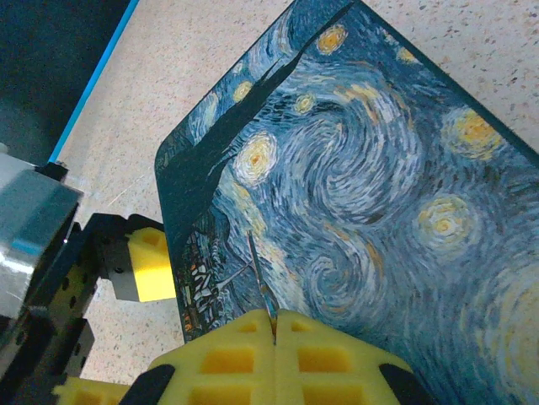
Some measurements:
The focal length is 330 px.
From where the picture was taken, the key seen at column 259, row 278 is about 11.7 centimeters away.
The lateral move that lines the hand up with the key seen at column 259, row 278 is 0.5 centimeters to the left.
